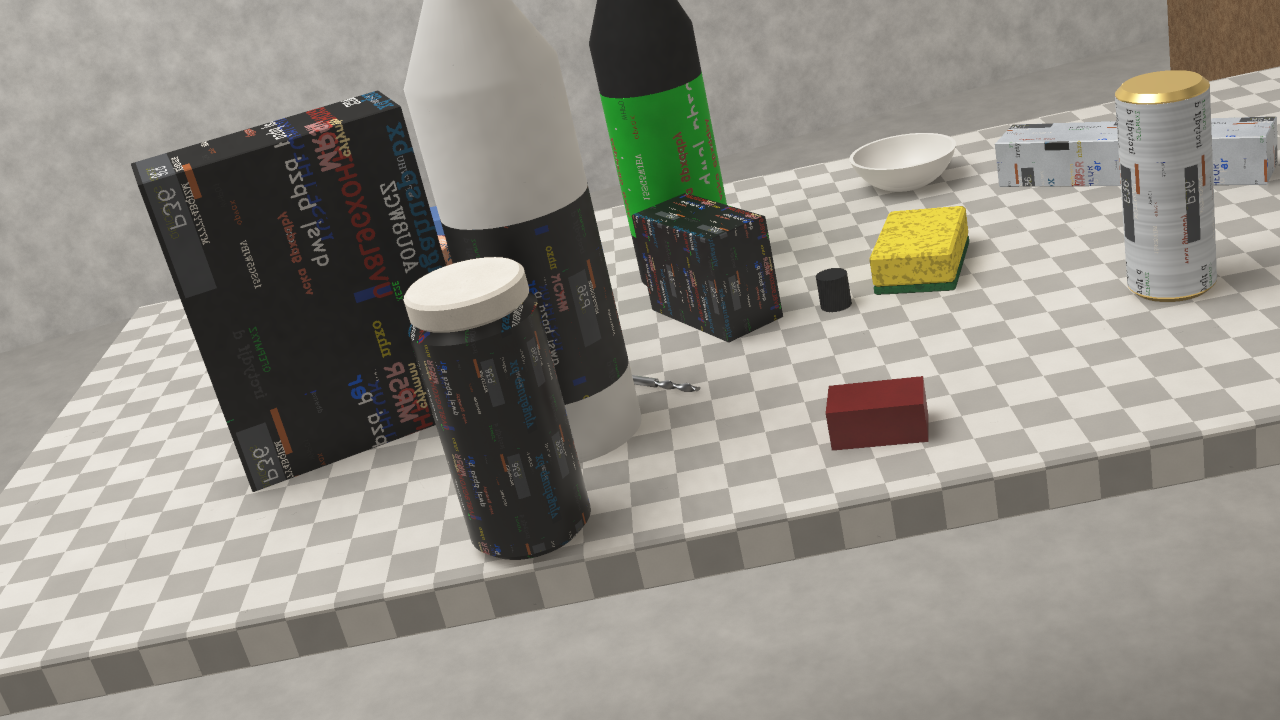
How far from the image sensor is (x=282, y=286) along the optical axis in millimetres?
863

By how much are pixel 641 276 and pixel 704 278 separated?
0.14 metres

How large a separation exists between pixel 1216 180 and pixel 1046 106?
2.59 metres

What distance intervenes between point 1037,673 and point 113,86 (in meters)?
2.55

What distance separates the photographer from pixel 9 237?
3347mm

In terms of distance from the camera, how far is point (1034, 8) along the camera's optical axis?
3704mm

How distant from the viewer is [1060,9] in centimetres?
372.1

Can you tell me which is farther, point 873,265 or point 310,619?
point 873,265

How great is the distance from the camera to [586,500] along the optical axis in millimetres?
772

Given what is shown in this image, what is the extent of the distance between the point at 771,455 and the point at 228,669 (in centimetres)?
32.4

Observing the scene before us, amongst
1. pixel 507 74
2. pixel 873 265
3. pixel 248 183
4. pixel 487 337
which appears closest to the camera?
pixel 487 337

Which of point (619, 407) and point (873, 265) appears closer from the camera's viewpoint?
point (619, 407)

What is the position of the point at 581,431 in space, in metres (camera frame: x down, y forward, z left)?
(0.042, 0.837, 0.035)

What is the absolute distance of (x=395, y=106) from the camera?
855 mm

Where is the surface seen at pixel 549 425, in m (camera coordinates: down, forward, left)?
(0.034, 0.735, 0.047)

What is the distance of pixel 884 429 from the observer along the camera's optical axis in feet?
2.58

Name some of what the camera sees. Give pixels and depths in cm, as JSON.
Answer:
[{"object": "box", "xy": [1098, 153], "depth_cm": 105.8}, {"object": "sponge", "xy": [920, 251], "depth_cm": 95.4}]

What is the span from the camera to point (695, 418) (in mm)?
866
